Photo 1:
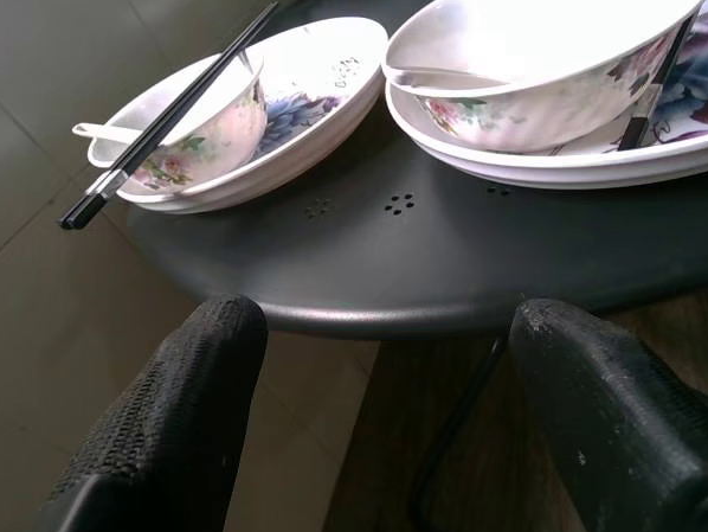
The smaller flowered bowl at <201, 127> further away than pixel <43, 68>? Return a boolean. False
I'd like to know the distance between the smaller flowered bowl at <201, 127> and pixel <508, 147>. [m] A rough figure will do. ~0.17 m.
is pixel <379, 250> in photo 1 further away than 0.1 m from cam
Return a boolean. True
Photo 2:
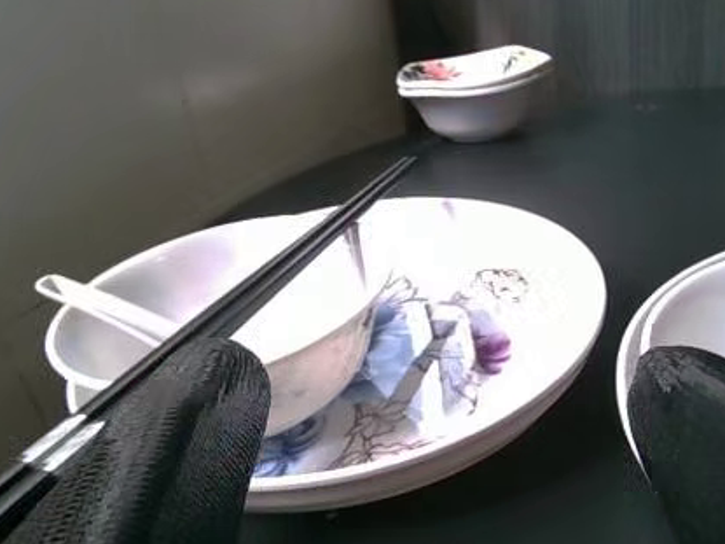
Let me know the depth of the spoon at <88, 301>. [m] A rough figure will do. ~0.28 m.
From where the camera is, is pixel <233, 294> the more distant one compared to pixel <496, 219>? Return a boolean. False
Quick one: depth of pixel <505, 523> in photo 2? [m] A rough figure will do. ~0.22 m.
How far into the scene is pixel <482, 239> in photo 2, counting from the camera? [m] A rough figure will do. ~0.36 m.
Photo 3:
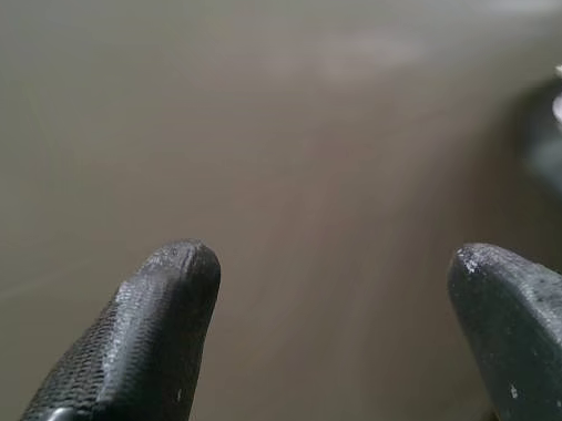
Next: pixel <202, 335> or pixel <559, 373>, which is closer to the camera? Pixel <559, 373>.
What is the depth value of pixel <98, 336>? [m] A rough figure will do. ~0.07 m.
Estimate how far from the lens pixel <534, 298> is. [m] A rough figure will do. ~0.07 m.
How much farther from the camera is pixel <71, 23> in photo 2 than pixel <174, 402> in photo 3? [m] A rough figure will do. 0.37 m.
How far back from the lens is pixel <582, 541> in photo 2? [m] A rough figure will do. ~0.21 m.
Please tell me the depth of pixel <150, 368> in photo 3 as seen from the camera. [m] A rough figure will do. ~0.06 m.
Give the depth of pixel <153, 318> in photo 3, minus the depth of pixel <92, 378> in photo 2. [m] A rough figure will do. -0.17 m.
